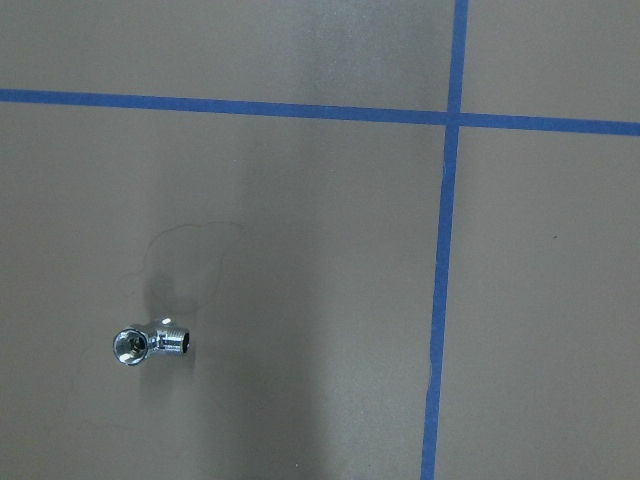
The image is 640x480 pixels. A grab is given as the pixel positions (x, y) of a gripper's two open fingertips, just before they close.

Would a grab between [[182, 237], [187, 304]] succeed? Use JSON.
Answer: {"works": false, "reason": "misses"}

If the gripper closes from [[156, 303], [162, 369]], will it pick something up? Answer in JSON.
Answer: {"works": true}

